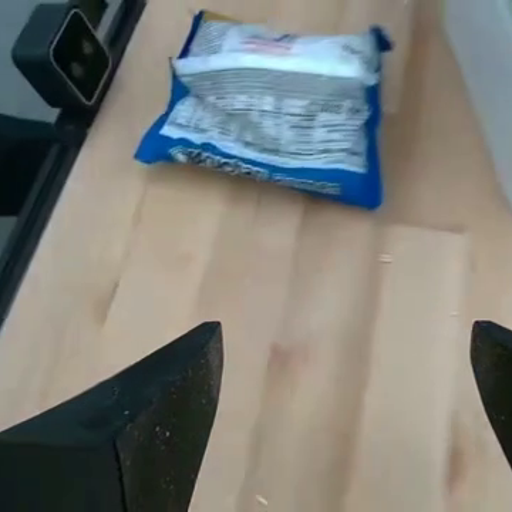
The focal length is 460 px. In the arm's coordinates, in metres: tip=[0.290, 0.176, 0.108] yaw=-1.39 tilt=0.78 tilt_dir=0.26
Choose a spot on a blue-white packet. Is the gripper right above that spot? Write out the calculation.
Blue-white packet: pixel (270, 118)
Spot straight below the gripper: (350, 399)
Error right in the picture ≈ -0.039 m
Error up in the picture ≈ 0.142 m
Picture right, in the arm's axes = (cos(yaw), sin(yaw)) = (cos(-1.39), sin(-1.39)) = (0.180, -0.984)
Picture up, in the arm's axes = (-sin(yaw), cos(yaw)) = (0.984, 0.180)
Move = error right * picture right + error up * picture up = -0.039 * (0.180, -0.984) + 0.142 * (0.984, 0.180) = (0.133, 0.064) m
New position = tip + move = (0.290, 0.176) + (0.133, 0.064) = (0.423, 0.240) m
Distance to move = sqrt(0.133^2 + 0.064^2) = 0.148 m
Lined up (within 0.02 m)? 0.148 >= 0.02, so no
